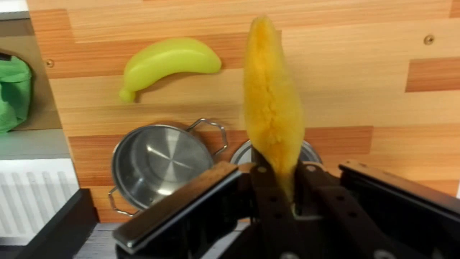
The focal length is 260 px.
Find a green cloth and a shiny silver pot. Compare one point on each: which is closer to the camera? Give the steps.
Green cloth: pixel (15, 70), depth ≈ 34.6 cm
Shiny silver pot: pixel (162, 157), depth ≈ 27.6 cm
Compare the depths: 27.6 < 34.6
Closer to the camera: shiny silver pot
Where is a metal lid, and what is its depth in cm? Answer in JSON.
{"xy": [309, 155], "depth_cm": 25.3}
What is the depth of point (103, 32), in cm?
23.9
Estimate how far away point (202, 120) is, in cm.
25.8
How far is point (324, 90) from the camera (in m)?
0.24
